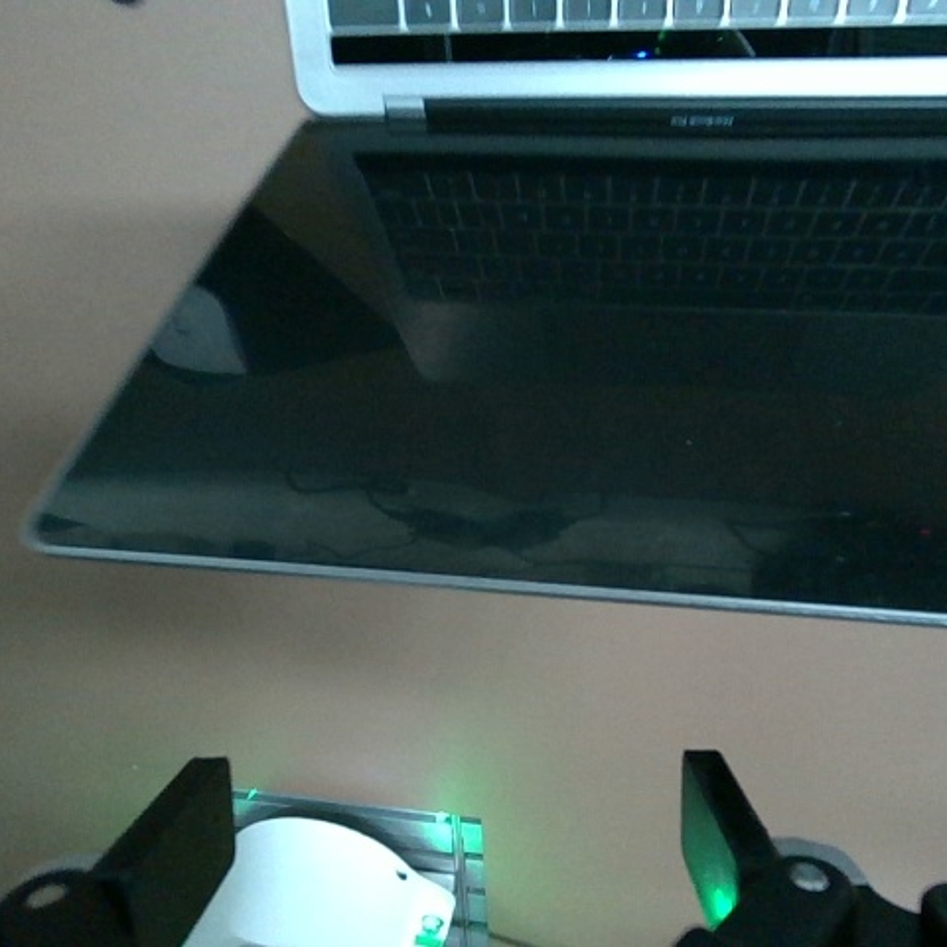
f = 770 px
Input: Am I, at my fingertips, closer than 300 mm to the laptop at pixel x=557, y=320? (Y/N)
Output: Y
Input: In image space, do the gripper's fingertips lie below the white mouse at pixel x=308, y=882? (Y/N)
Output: N
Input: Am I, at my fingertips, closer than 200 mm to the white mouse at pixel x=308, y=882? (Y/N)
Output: N
